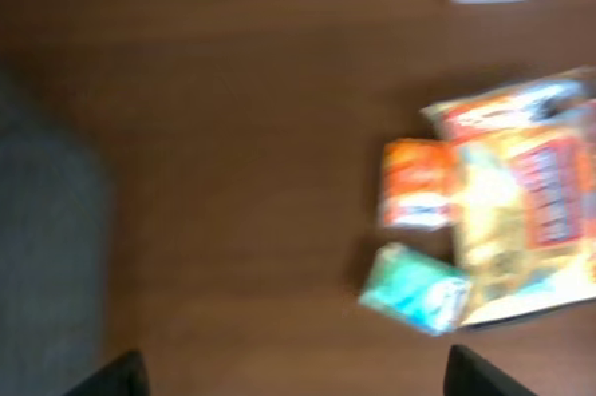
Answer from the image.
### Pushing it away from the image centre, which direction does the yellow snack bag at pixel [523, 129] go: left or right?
Right

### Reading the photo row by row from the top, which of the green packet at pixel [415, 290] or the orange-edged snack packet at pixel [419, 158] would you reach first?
The orange-edged snack packet

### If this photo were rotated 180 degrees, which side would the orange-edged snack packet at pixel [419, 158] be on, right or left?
Left

